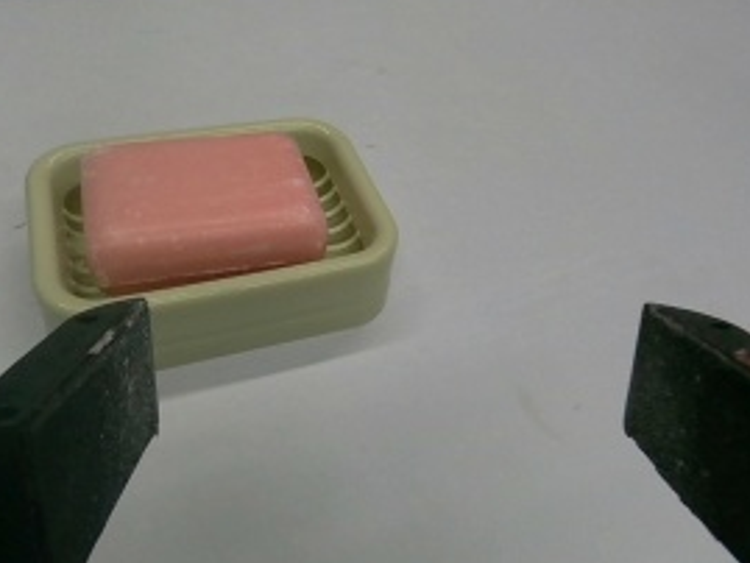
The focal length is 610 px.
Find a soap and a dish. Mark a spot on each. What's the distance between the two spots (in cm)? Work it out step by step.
Soap: pixel (202, 210), depth: about 19.3 cm
Dish: pixel (202, 310), depth: about 19.2 cm
Offset across the image: about 3.2 cm
Depth offset = 19.3 - 19.2 = 0.1 cm
Total distance = sqrt(offset across the image^2 + depth offset^2) = sqrt(3.2^2 + 0.1^2) = 3.2 cm
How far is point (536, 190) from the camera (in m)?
0.29
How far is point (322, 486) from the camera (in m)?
0.19
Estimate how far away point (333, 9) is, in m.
0.38
